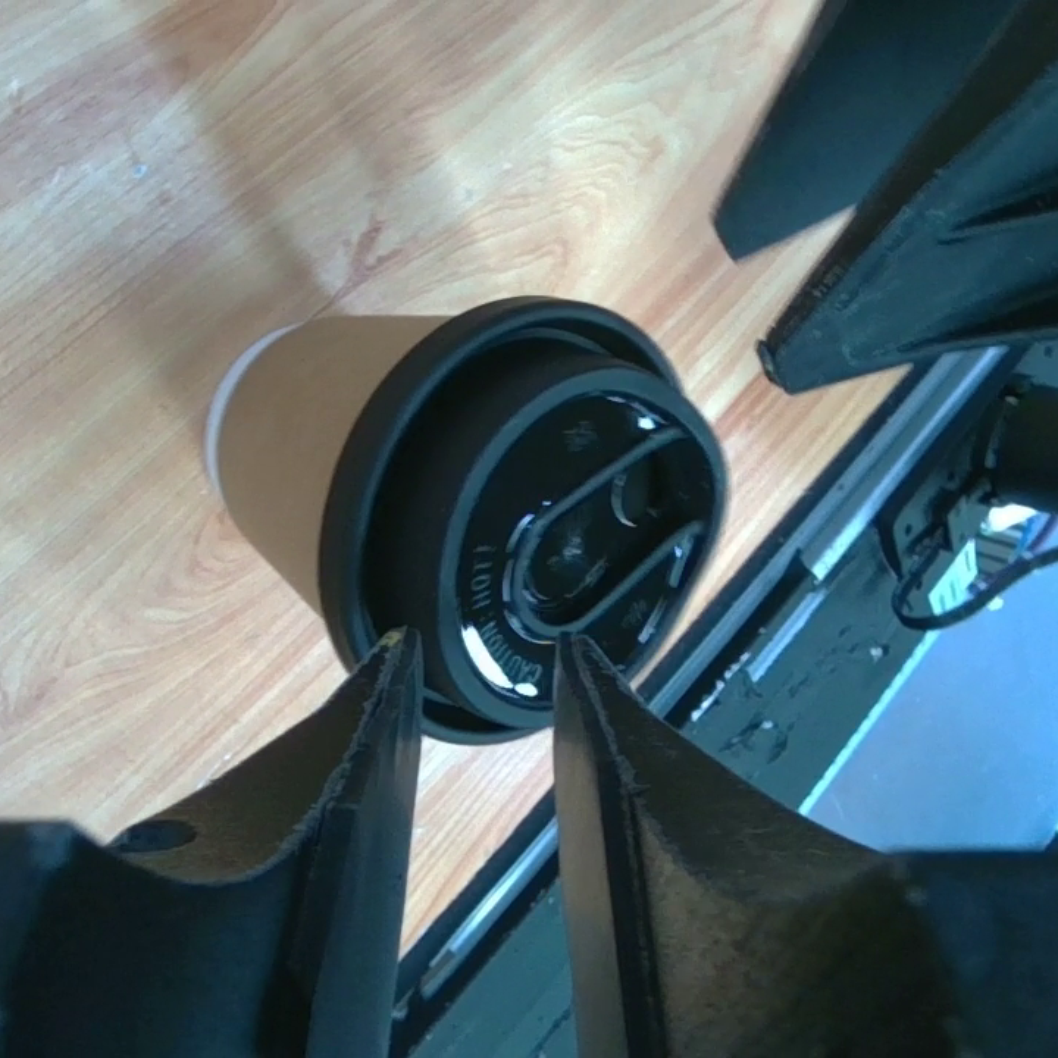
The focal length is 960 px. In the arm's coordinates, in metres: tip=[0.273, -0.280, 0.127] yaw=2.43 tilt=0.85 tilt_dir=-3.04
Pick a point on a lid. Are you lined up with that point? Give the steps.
Lid: pixel (526, 525)
Where the gripper would land, going straight down: (303, 559)
Offset right in the picture ≈ 0.018 m
Offset up in the picture ≈ 0.016 m
Picture right, in the arm's axes = (cos(yaw), sin(yaw)) = (cos(2.43), sin(2.43)) = (-0.757, 0.653)
Picture up, in the arm's axes = (-sin(yaw), cos(yaw)) = (-0.653, -0.757)
Move = offset right × picture right + offset up × picture up = 0.018 × (-0.757, 0.653) + 0.016 × (-0.653, -0.757) = (-0.024, 0.000) m
Target = tip + move = (0.273, -0.280) + (-0.024, 0.000) = (0.249, -0.280) m
Distance to move = √((-0.024)² + 0.000²) = 0.024 m
Lined up (within 0.02 m)? 0.024 ≥ 0.02, so no
